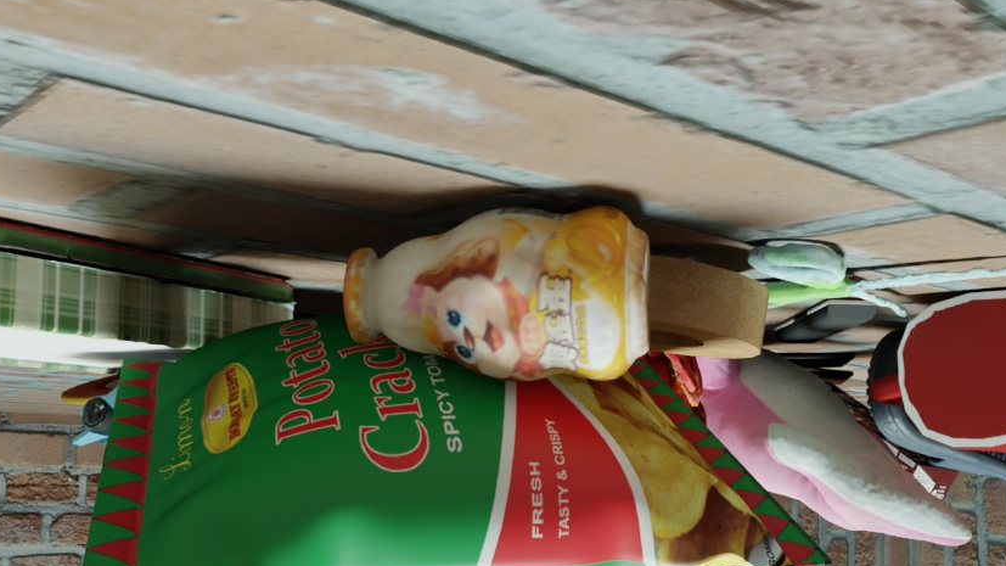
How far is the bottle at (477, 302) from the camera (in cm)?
40.4
